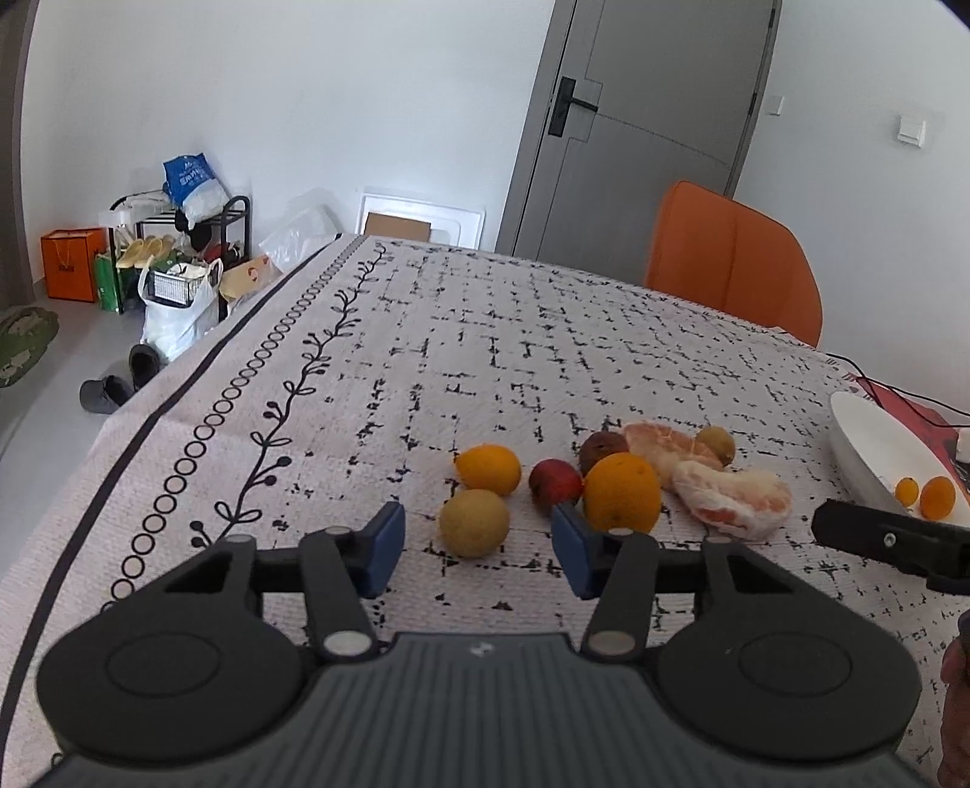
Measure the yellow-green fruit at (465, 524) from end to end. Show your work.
True size ≈ 2.6 cm
Endpoints: (438, 524), (509, 524)
Size in pixels = 509 - 438 = 71 px
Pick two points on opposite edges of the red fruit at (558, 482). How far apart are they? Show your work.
True size ≈ 2.2 cm
Endpoints: (531, 493), (579, 474)
Size in pixels = √((579 - 531)² + (493 - 474)²) = 52 px
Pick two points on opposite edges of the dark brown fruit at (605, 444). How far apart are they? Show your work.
True size ≈ 2.5 cm
Endpoints: (579, 460), (622, 435)
Size in pixels = √((622 - 579)² + (460 - 435)²) = 50 px
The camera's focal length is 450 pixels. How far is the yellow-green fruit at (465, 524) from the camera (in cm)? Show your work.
Distance from the camera = focal length × true size / size in pixels = 450 × 2.6 / 71 = 16.5 cm
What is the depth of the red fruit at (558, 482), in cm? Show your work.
Distance from the camera = focal length × true size / size in pixels = 450 × 2.2 / 52 = 19.0 cm
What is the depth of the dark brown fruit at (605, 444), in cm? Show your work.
Distance from the camera = focal length × true size / size in pixels = 450 × 2.5 / 50 = 22.5 cm
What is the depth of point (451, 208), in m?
1.559
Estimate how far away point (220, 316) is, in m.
1.413
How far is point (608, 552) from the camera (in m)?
0.097
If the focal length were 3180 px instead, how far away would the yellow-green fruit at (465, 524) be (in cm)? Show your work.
Distance from the camera = focal length × true size / size in pixels = 3180 × 2.6 / 71 = 116.5 cm
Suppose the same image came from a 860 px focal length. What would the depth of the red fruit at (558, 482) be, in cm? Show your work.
Distance from the camera = focal length × true size / size in pixels = 860 × 2.2 / 52 = 36.4 cm
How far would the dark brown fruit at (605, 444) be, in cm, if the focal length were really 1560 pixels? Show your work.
Distance from the camera = focal length × true size / size in pixels = 1560 × 2.5 / 50 = 78.0 cm
